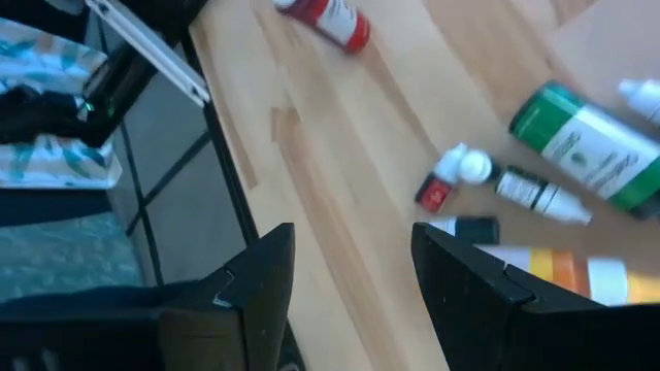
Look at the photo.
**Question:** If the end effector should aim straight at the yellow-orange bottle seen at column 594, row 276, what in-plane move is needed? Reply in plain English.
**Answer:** In the wrist camera view, aligning the jaws with the yellow-orange bottle seen at column 594, row 276 takes a move of 0.116 meters right and 0.041 meters down.

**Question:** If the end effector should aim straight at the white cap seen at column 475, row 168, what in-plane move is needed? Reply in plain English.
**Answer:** In the wrist camera view, aligning the jaws with the white cap seen at column 475, row 168 takes a move of 0.069 meters right and 0.000 meters up.

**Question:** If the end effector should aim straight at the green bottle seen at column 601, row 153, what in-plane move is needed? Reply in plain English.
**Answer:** In the wrist camera view, aligning the jaws with the green bottle seen at column 601, row 153 takes a move of 0.116 meters right and 0.015 meters up.

